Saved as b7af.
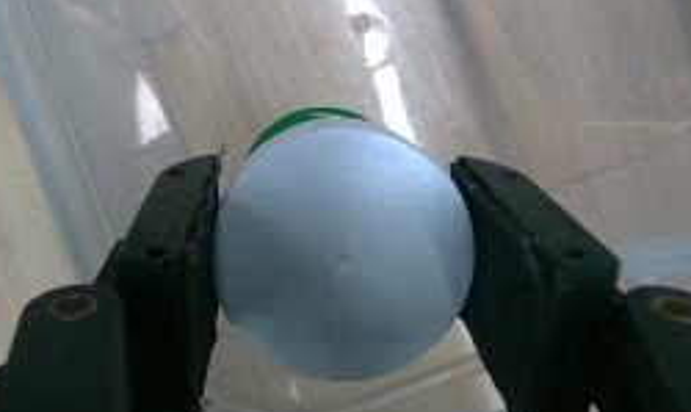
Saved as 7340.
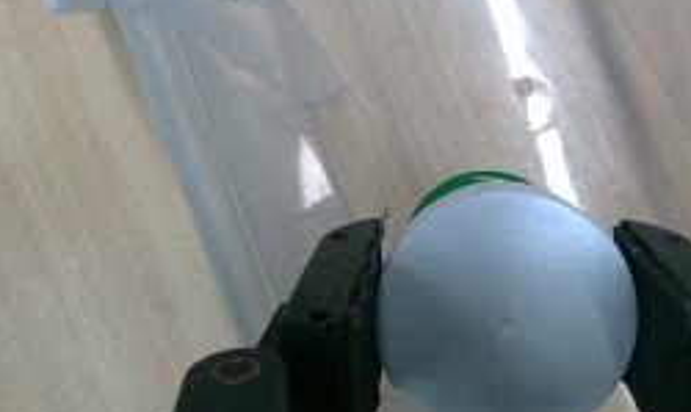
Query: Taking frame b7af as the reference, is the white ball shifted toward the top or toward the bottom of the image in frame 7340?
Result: Toward the bottom
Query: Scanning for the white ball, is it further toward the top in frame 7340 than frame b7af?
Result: No
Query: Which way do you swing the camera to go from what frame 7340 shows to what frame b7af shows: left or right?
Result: Right
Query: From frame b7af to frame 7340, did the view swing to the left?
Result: Yes
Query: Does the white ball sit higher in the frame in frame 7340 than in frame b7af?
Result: No
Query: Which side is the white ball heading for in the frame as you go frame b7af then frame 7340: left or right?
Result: Right
